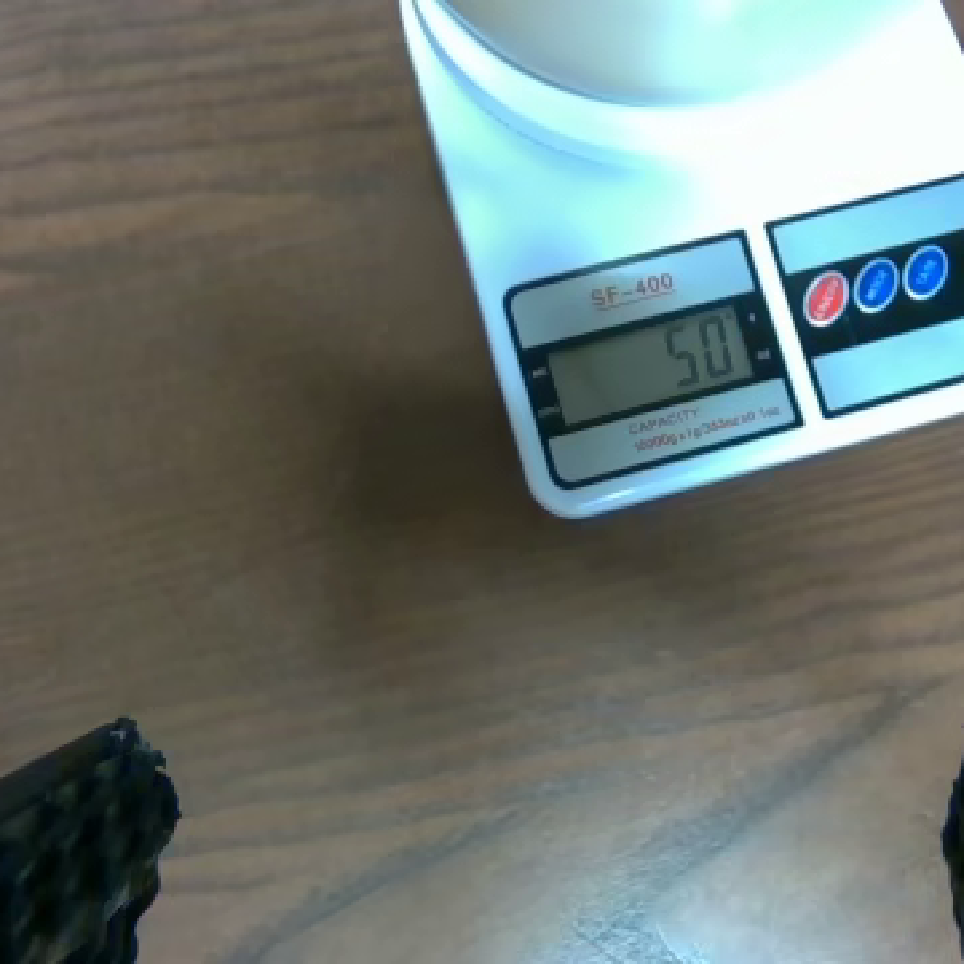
Depth aside, aligning with the scale at 759,269 needs a move of 5 centimetres to the right and 2 centimetres up.
The horizontal and vertical correction to target the grey display at 681,357 is 3 centimetres to the right and 0 centimetres up.
The camera is separated from the scale at 759,269 by 23 centimetres.
